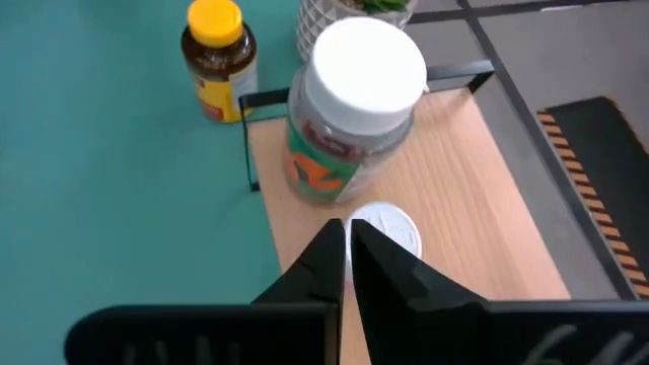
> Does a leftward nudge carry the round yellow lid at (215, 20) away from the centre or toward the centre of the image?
Away from the centre
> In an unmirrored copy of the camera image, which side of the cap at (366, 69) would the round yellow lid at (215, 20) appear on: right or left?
Left
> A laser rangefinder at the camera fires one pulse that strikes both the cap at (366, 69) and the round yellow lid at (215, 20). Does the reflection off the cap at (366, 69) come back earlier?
Yes
